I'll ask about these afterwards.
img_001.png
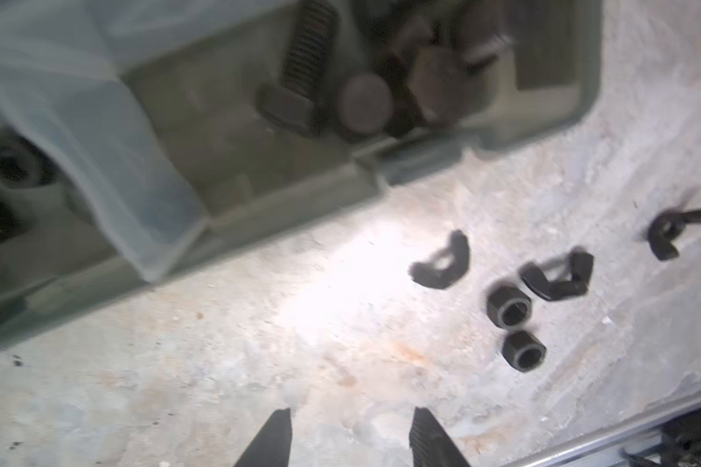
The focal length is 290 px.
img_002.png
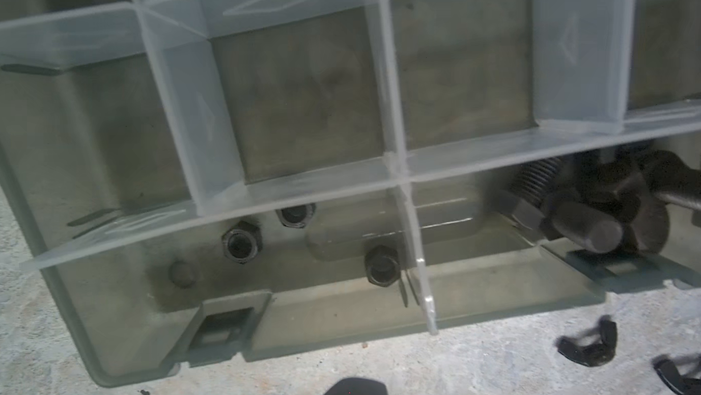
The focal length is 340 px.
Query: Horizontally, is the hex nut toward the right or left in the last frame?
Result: left
